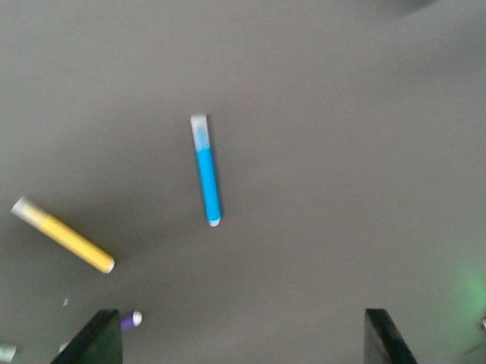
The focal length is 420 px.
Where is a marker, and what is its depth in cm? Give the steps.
Location: (25, 210)
Edges: (16, 203), (112, 268)
Size in pixels = √((112 - 16)² + (268 - 203)²) = 116 px
Real size ≈ 12.9 cm
Depth = focal length · real size / size in pixels = 420 · 12.9 / 116 = 46.7 cm
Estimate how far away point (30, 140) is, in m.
0.42
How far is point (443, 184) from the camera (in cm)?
49.5
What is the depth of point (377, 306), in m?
0.59
